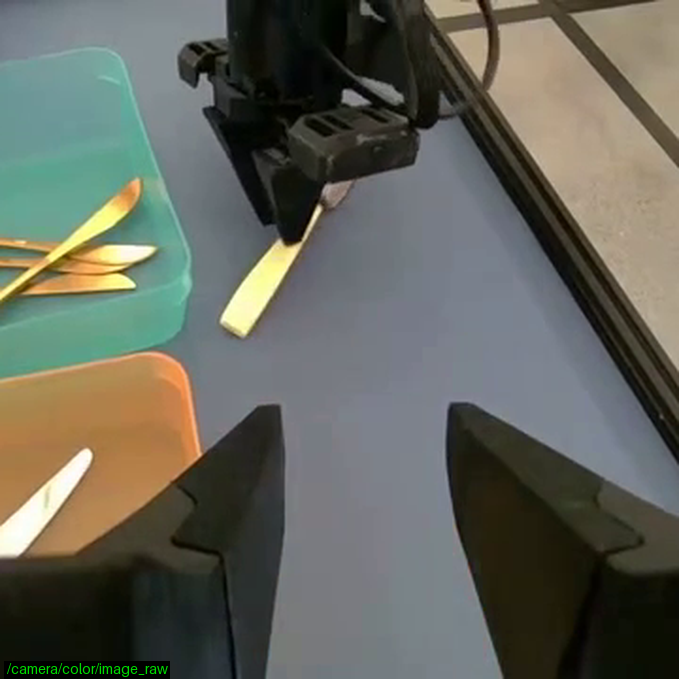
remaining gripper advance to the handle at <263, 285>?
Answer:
269 mm
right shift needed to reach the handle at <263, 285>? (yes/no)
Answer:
no
